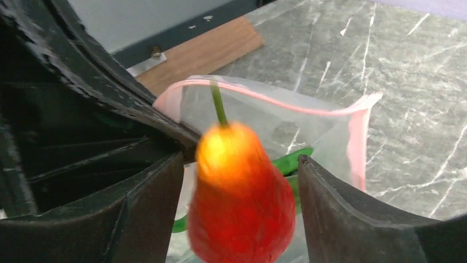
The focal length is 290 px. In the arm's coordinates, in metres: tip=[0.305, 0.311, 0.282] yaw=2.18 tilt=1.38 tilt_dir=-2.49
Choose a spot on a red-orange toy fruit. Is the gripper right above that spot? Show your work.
Red-orange toy fruit: pixel (241, 209)
Spot straight below the gripper: (238, 160)
Offset right in the image ≈ 0.003 m
Offset up in the image ≈ -0.027 m
Image right, in the arm's axes = (cos(yaw), sin(yaw)) = (cos(2.18), sin(2.18)) = (-0.572, 0.820)
Image up, in the arm's axes = (-sin(yaw), cos(yaw)) = (-0.820, -0.572)
Move = offset right × image right + offset up × image up = 0.003 × (-0.572, 0.820) + (-0.027) × (-0.820, -0.572) = (0.020, 0.018) m
New position = tip + move = (0.305, 0.311) + (0.020, 0.018) = (0.325, 0.329) m
Distance to move = √(0.020² + 0.018²) = 0.027 m
Lined up (within 0.02 m)? 0.027 ≥ 0.02, so no
